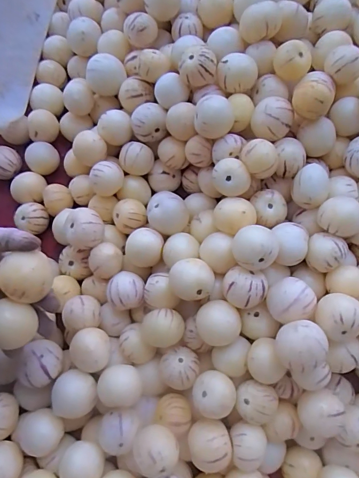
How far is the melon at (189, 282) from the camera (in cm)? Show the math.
Opposite edges: (168, 279), (214, 279)
True span ≈ 5.4 cm
Apparent span = 214 - 168 = 46 px
Focal length ≈ 360 px
Depth = focal length · true span / apparent span = 360 · 5.4 / 46 = 42.3 cm
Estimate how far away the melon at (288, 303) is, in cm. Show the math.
Opposite edges: (266, 300), (317, 300)
True span ≈ 5.7 cm
Apparent span = 317 - 266 = 51 px
Depth = focal length · true span / apparent span = 360 · 5.7 / 51 = 40.2 cm
